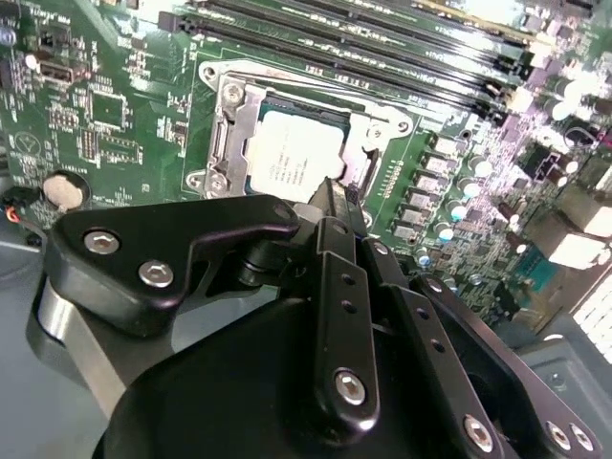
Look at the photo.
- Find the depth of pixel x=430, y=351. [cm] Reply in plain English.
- 7.9 centimetres from the camera.
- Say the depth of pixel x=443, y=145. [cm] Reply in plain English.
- I'd say 18.3 centimetres.
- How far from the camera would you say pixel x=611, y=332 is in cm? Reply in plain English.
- 17.9 centimetres from the camera.
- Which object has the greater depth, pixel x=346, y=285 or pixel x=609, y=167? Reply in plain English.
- Pixel x=609, y=167 is further.
